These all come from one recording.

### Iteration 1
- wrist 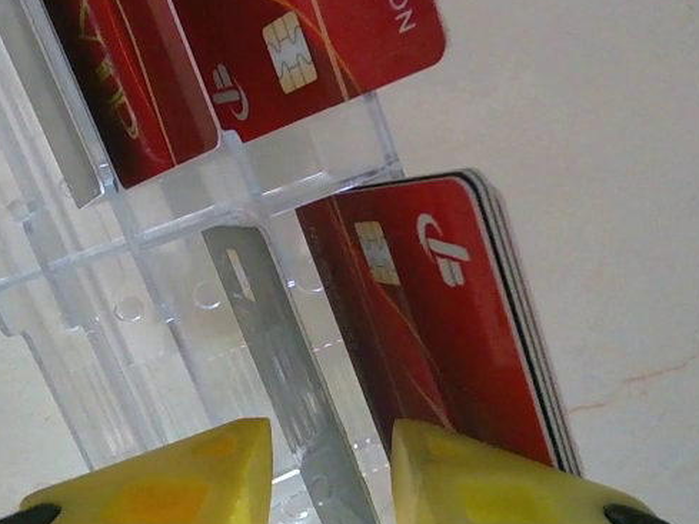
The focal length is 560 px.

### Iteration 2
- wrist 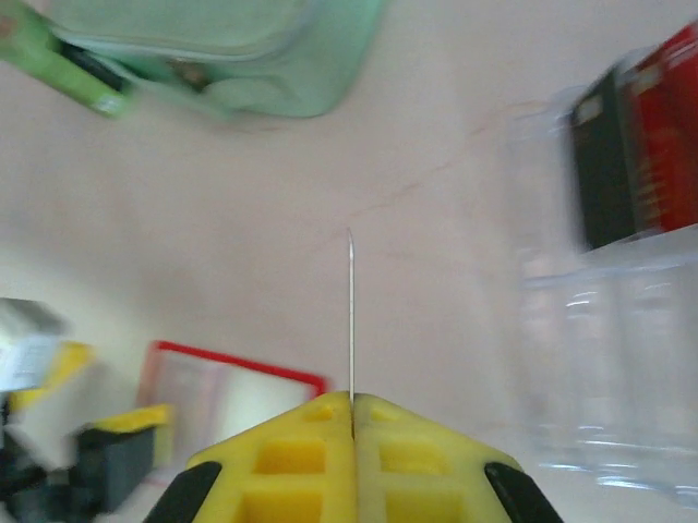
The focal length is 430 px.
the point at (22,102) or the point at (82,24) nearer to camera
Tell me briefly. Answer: Looks like the point at (82,24).
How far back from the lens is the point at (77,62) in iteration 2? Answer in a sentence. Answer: It's 14.6 inches away.
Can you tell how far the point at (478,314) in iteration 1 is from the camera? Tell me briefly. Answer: 2.9 inches or so.
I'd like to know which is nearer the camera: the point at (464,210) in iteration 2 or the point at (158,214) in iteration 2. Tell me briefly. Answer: The point at (464,210) in iteration 2.
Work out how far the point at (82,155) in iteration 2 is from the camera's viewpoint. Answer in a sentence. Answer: It's 17.1 inches away.
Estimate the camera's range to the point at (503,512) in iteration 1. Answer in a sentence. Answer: Its depth is about 2.8 inches.
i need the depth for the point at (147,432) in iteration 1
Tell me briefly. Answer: Looks like 7.3 inches.
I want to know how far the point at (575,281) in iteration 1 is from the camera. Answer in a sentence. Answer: That's 8.1 inches.
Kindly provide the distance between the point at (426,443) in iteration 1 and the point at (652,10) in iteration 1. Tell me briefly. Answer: Close to 7.2 inches.
